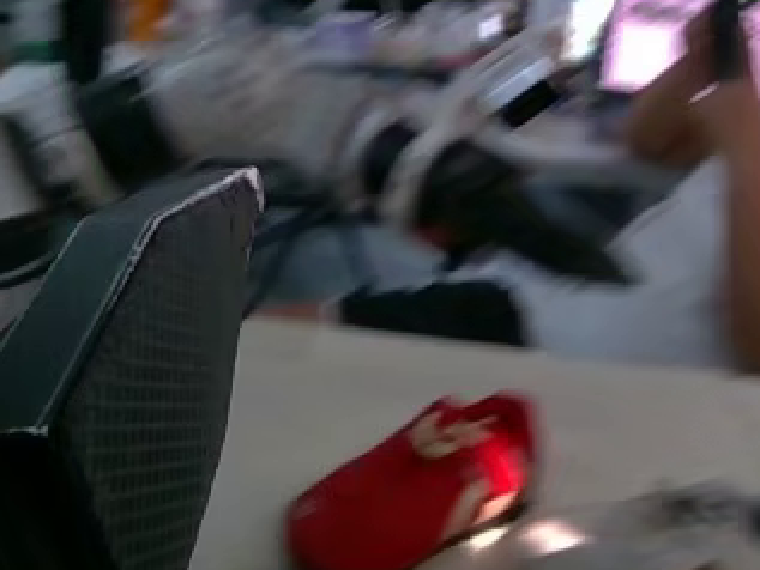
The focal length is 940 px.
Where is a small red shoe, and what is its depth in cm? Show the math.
Position in the image: (451, 477)
Endpoints: (389, 439), (444, 548)
Apparent span = sqrt((444 - 389)**2 + (548 - 439)**2) = 122 px
Actual span ~ 6.4 cm
Depth = focal length * actual span / apparent span = 940 * 6.4 / 122 = 49.3 cm
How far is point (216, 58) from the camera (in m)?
0.454
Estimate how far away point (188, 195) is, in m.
0.086
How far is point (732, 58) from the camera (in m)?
0.938
